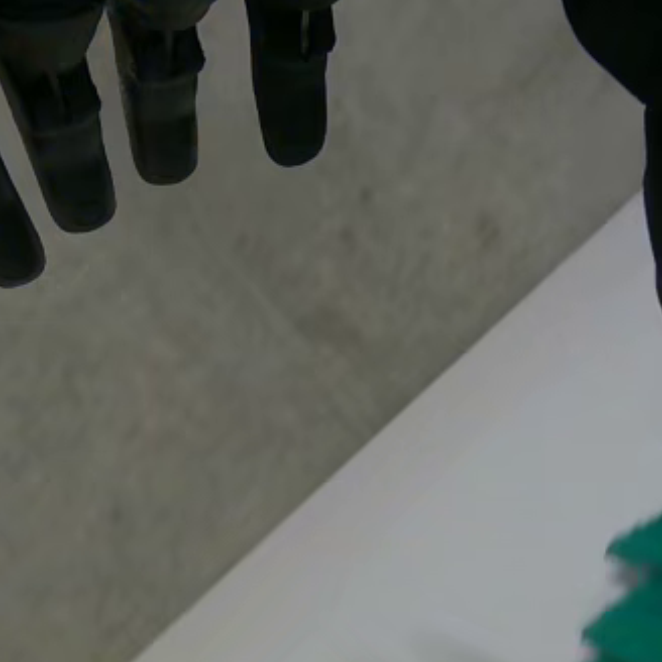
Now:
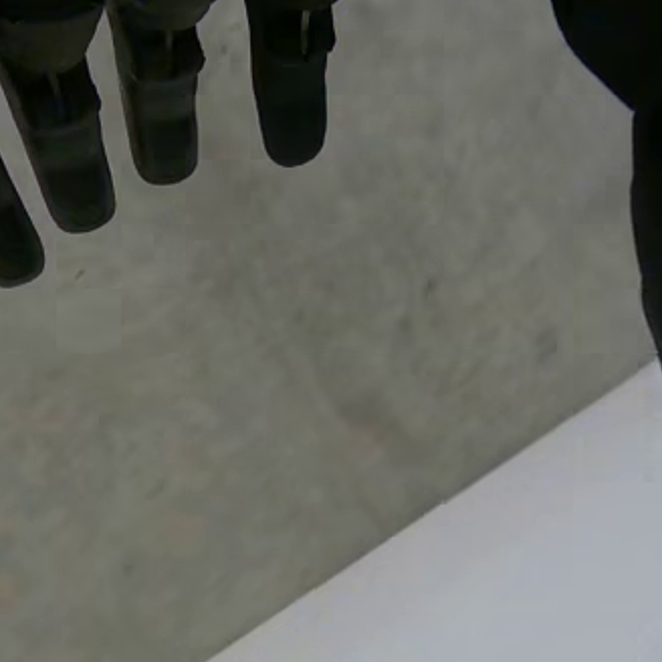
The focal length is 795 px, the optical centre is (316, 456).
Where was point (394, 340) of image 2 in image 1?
[339, 250]
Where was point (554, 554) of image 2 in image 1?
[525, 419]
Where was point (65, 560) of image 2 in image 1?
[53, 516]
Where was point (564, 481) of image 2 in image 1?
[524, 356]
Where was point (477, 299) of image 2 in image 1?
[413, 198]
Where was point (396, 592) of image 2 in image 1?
[381, 487]
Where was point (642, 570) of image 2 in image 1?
[610, 411]
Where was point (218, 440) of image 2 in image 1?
[183, 375]
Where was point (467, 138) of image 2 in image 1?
[378, 37]
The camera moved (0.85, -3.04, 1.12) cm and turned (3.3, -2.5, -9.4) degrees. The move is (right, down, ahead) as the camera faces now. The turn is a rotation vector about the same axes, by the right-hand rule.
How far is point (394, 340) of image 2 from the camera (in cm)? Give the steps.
Match in image 1: (339, 250)
Lens distortion: small
Corrected for the turn = (339, 250) rotated by (-3.3, 2.5, 9.4) degrees = (402, 307)
Disparity in y = 307 − 340 = -33 px
Pixels from centre = 307 − 456 = -149 px
Depth = (focal length × move down − pixels from centre × move ahead) ÷ disparity = (795 × (-3.04) − (-149) × 1.12) ÷ (-33) = (-2416.8 − (-166.88)) ÷ (-33) = -2249.92 ÷ (-33) = 68.2 cm
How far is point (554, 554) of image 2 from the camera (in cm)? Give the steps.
Match in image 1: (525, 419)
Lens distortion: small
Corrected for the turn = (525, 419) rotated by (-3.3, 2.5, 9.4) degrees = (562, 502)
Disparity in y = 502 − 554 = -52 px
Pixels from centre = 502 − 456 = 46 px
Depth = (focal length × move down − pixels from centre × move ahead) ÷ disparity = (795 × (-3.04) − 46 × 1.12) ÷ (-52) = (-2416.8 − 51.52) ÷ (-52) = -2468.32 ÷ (-52) = 47.5 cm
